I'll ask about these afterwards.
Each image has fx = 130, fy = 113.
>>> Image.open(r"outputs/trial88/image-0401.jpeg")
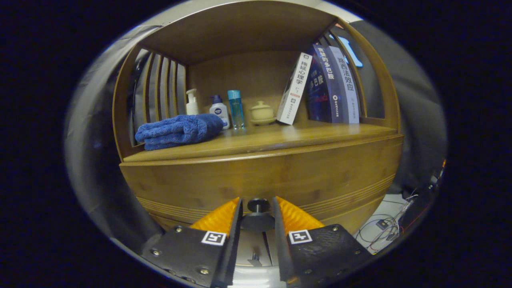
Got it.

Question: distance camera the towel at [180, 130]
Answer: ~0.193 metres

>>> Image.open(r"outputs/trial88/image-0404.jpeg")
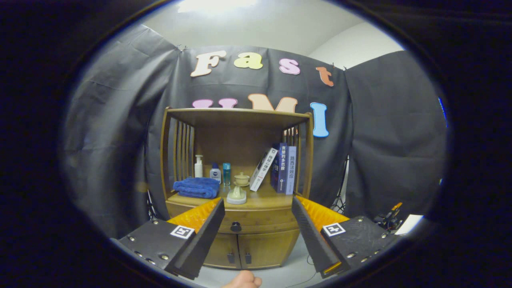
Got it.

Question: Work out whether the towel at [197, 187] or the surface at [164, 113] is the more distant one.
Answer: the surface at [164, 113]

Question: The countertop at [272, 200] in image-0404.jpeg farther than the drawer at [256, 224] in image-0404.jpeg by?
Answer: ~0.092 metres

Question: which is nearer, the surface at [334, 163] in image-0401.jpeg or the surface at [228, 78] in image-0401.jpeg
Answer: the surface at [334, 163] in image-0401.jpeg

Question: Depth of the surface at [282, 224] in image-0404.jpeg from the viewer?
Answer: ~0.422 metres

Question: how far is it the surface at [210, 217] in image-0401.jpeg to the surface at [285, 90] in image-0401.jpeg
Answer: ~0.460 metres

